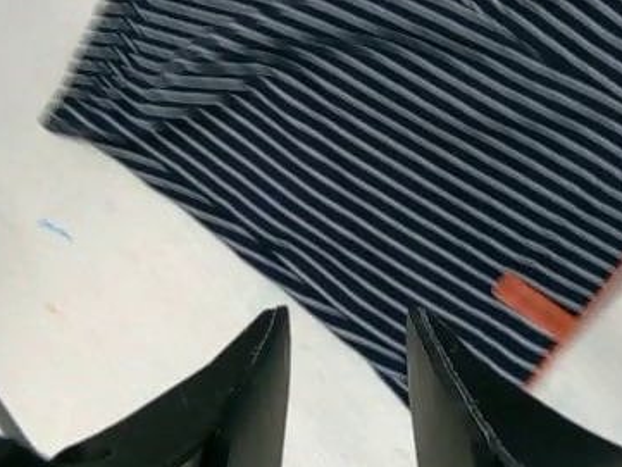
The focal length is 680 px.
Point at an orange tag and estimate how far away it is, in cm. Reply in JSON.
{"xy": [533, 307], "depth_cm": 24.3}
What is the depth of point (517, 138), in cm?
23.9
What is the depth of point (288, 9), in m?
0.259
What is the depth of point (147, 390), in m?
0.296
